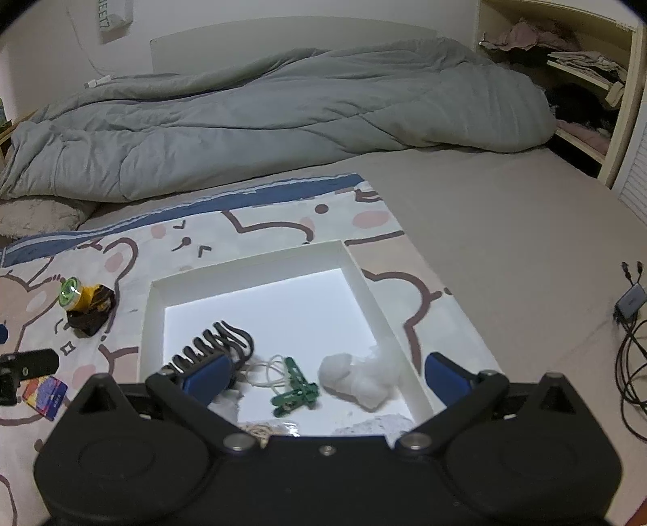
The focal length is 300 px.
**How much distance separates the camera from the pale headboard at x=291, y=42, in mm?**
861 mm.

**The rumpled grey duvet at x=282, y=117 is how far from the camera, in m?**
0.643 m.

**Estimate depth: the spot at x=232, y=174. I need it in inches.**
25.2 in.

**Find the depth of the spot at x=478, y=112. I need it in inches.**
28.9 in.

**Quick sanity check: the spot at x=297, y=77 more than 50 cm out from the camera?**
Yes.

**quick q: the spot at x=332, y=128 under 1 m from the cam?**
Yes.

